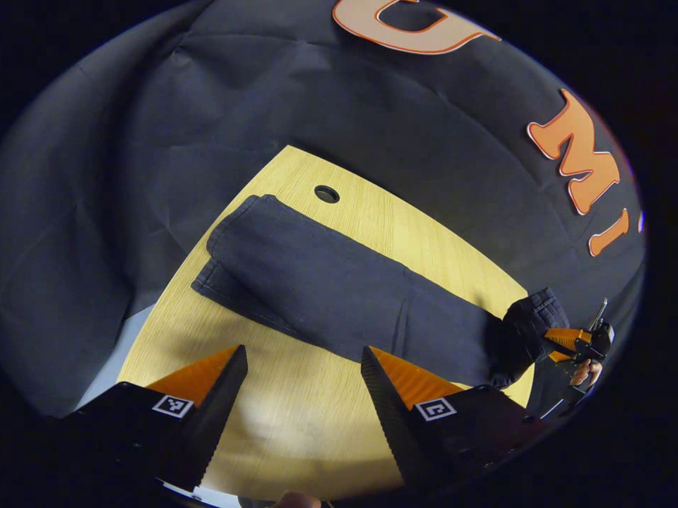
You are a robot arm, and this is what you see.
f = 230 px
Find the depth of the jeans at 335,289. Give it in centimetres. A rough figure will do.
That's 26 centimetres.
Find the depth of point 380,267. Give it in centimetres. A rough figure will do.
That's 31 centimetres.
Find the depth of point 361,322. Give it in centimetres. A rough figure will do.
That's 25 centimetres.
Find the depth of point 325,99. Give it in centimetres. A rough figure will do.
That's 30 centimetres.
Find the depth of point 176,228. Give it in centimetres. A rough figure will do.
That's 46 centimetres.
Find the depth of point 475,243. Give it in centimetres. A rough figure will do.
That's 53 centimetres.
